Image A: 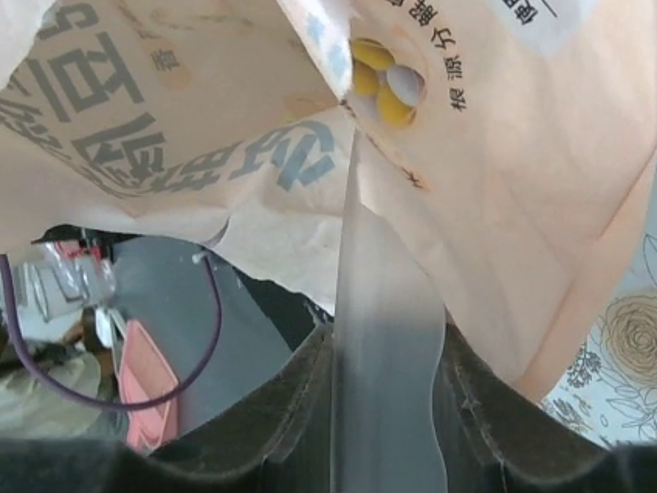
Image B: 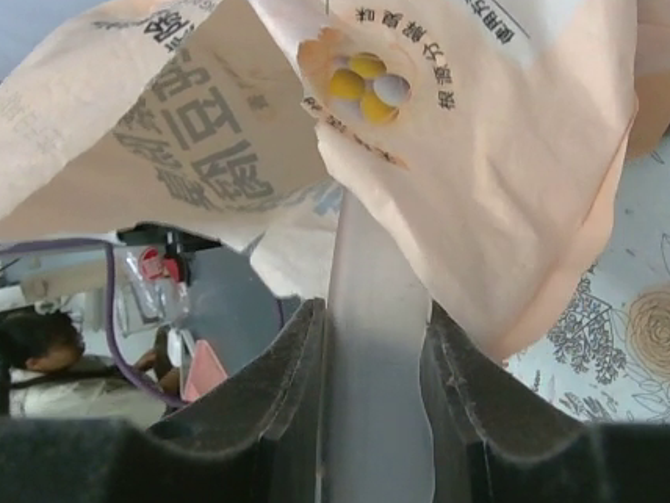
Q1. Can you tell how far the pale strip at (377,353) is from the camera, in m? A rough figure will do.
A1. 0.13

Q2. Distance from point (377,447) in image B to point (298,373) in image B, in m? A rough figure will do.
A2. 0.04

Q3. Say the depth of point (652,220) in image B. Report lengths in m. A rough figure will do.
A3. 0.26

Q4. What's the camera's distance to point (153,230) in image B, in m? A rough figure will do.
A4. 0.51

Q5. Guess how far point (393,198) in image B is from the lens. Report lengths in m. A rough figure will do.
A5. 0.13

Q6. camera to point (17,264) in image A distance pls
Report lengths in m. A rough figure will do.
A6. 1.04

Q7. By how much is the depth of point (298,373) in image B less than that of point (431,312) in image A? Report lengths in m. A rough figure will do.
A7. 0.03

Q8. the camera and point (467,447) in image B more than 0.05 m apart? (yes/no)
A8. yes

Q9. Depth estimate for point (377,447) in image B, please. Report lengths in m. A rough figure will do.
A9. 0.12

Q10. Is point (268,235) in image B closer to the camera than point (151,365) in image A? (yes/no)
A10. yes

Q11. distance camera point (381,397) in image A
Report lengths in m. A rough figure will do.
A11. 0.13

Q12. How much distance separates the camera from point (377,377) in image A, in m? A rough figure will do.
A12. 0.13

